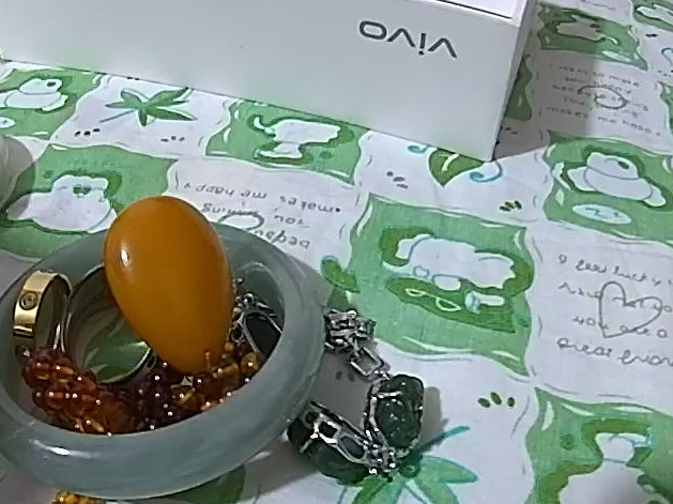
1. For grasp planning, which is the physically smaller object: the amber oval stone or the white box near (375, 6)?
amber oval stone
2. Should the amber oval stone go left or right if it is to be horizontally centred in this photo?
right
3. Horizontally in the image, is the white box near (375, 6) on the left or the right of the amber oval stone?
right
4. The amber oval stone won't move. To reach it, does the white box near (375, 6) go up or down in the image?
down
